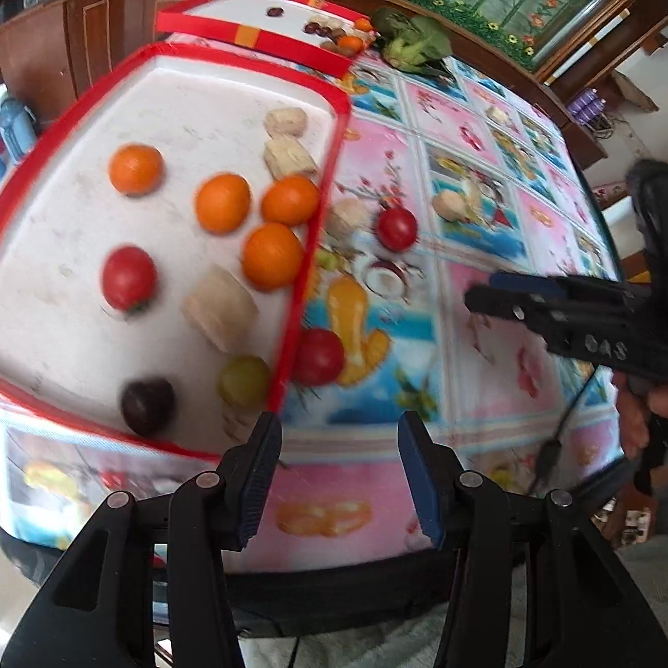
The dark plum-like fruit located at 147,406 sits 4.7 in from the camera.
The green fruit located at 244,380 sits 5.6 in from the camera.
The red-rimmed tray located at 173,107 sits 7.0 in from the camera.
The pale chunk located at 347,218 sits 7.5 in from the camera.
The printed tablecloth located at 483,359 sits 9.0 in from the camera.
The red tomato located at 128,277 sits 4.8 in from the camera.
